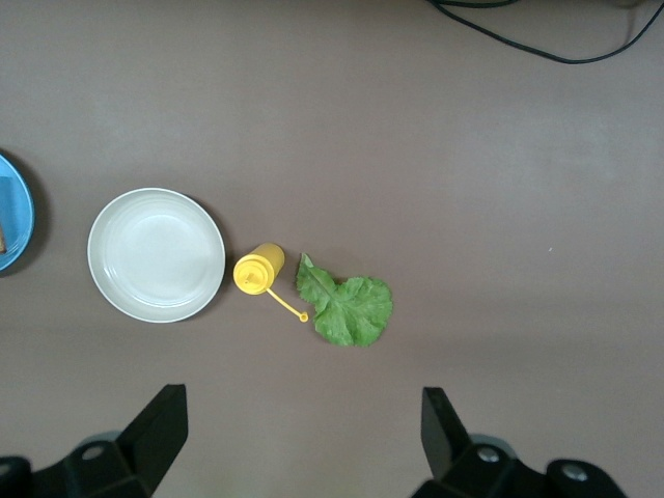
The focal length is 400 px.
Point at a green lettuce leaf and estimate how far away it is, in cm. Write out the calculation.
Location: (354, 310)
Opposite edges: (299, 292), (386, 322)
Size in pixels = √((386 - 299)² + (322 - 292)²) = 92 px
Physical size ≈ 14.0 cm
Depth = focal length · physical size / size in pixels = 400 · 14.0 / 92 = 60.9 cm
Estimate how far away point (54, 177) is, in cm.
57.9
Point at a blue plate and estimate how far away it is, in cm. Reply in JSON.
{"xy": [17, 206], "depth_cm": 57.5}
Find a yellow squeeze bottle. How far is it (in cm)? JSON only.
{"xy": [256, 270], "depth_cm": 45.4}
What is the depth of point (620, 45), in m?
0.569
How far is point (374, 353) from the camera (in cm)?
62.8
